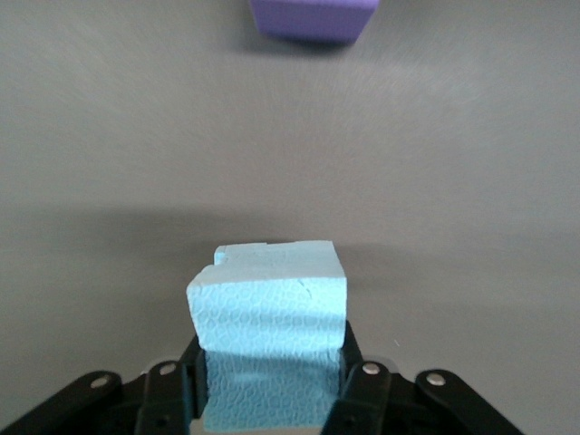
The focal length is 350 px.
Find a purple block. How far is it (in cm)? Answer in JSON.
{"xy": [306, 20], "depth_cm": 18.9}
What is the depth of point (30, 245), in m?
0.242
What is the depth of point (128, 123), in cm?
22.7
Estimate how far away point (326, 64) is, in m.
0.222
